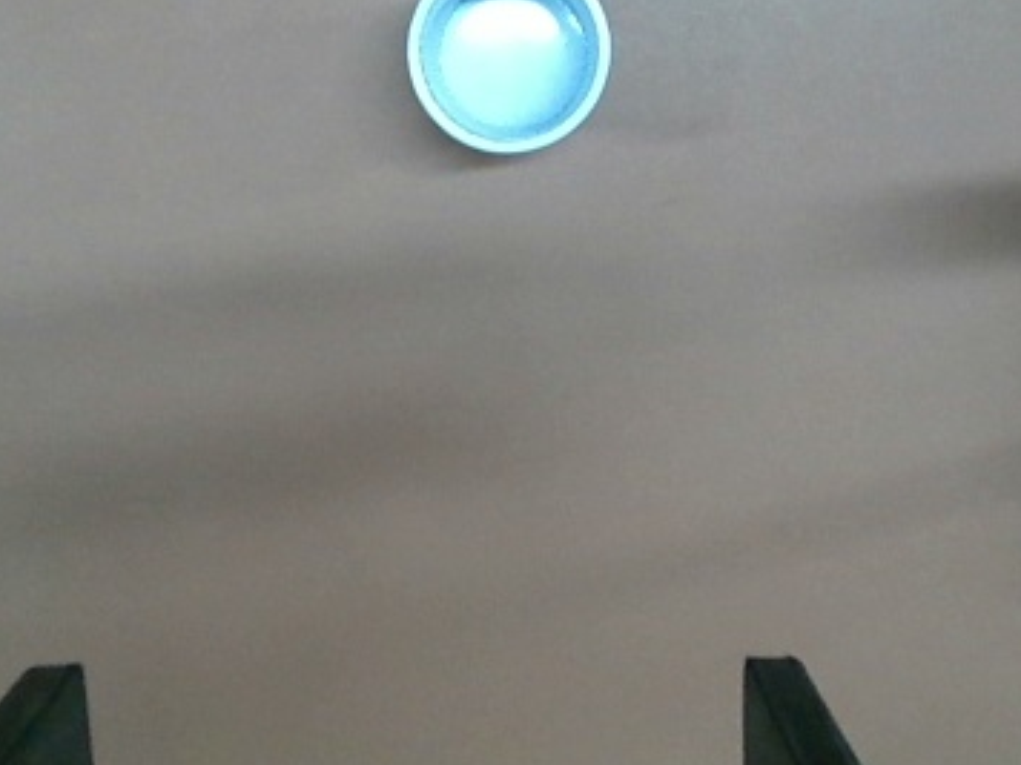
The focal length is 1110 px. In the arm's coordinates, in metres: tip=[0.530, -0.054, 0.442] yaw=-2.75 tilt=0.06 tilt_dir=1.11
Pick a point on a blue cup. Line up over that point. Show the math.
Blue cup: at (511, 53)
Going straight down, the gripper lands at: (500, 260)
Offset right in the image ≈ 0.007 m
Offset up in the image ≈ 0.109 m
Image right, in the arm's axes = (cos(yaw), sin(yaw)) = (cos(-2.75), sin(-2.75)) = (-0.924, -0.382)
Image up, in the arm's axes = (-sin(yaw), cos(yaw)) = (0.382, -0.924)
Move = offset right · image right + offset up · image up = 0.007 · (-0.924, -0.382) + 0.109 · (0.382, -0.924) = (0.035, -0.103) m
New position = tip + move = (0.530, -0.054) + (0.035, -0.103) = (0.565, -0.157) m
Length of the move = √(0.035² + (-0.103)²) = 0.109 m
Lined up already (within 0.02 m)? 0.109 ≥ 0.02, so no
